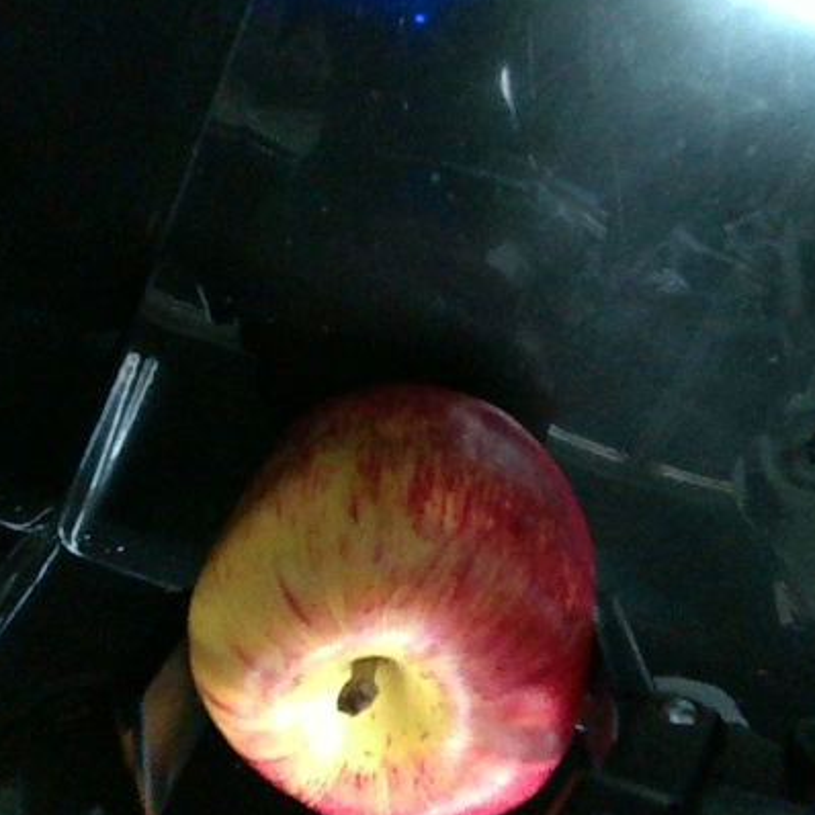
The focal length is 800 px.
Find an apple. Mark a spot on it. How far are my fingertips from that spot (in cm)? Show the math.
Where the fingertips would meet: at (397, 650), depth ~ 16.4 cm
Apple: at (392, 607), depth ~ 11.7 cm
Ahead = object depth - fingertip depth = 11.7 - 16.4 = -4.7 cm
Right of the fingertips ~ 0.2 cm
Down from the fingertips ~ -2.5 cm
Straight-line distance = sqrt(ahead**2 + right**2 + down**2) = sqrt((-4.7)**2 + 0.2**2 + (-2.5)**2) = 5.3 cm
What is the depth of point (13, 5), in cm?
9.3
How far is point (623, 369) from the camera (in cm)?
16.3
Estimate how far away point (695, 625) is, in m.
0.20
